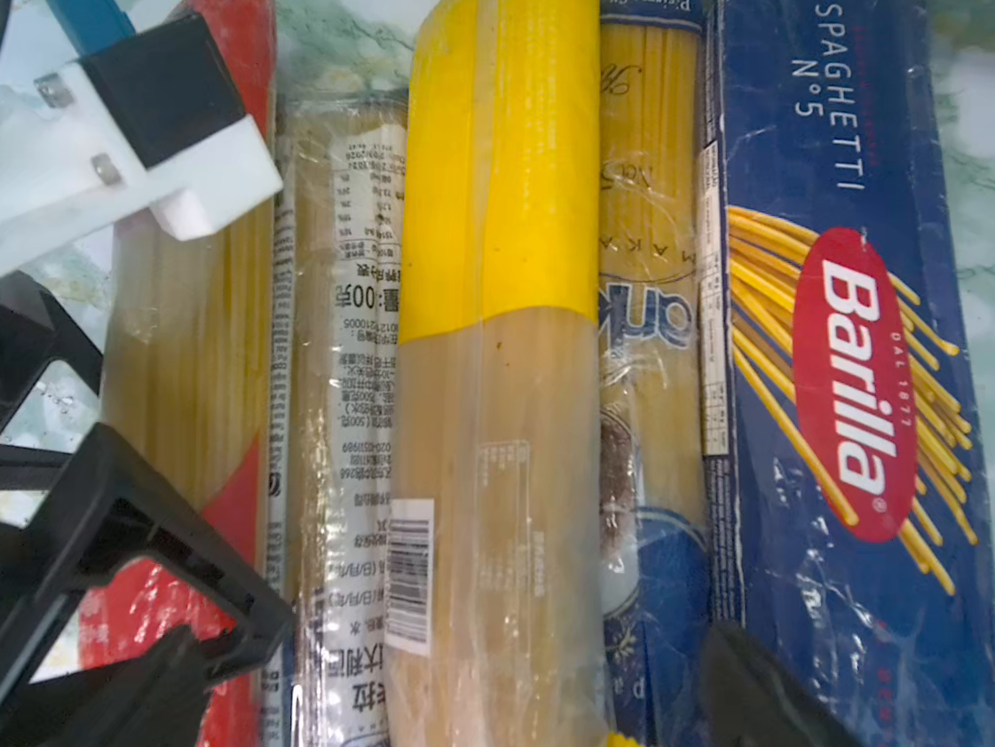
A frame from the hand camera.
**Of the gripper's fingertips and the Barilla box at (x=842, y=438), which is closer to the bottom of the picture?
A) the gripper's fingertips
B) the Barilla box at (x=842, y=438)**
A

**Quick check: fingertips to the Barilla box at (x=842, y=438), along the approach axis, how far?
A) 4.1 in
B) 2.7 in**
B

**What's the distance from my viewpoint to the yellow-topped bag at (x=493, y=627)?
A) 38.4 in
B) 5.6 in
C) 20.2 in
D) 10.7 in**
B

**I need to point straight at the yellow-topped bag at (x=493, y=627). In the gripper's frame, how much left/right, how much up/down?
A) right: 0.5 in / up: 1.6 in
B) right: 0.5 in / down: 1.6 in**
B

